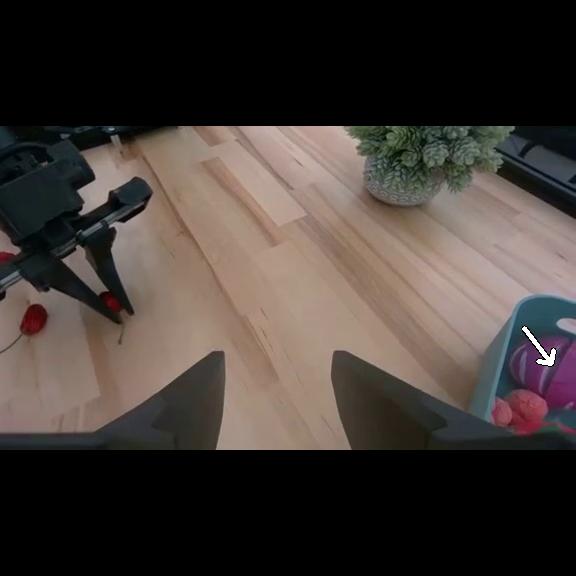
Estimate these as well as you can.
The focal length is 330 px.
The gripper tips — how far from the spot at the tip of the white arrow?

9.1 in

